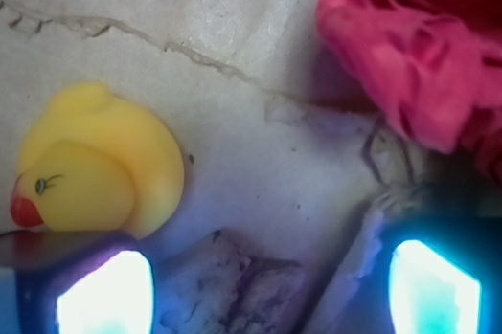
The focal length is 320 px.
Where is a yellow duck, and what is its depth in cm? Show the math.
Pixel: (101, 166)
Edge pixels: (20, 151), (183, 166)
Size in pixels = √((183 - 20)² + (166 - 151)²) = 164 px
Actual size ≈ 3.3 cm
Depth = focal length × actual size / size in pixels = 320 × 3.3 / 164 = 6.4 cm
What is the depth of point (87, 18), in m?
0.063
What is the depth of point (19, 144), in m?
0.062
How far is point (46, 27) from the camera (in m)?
0.062
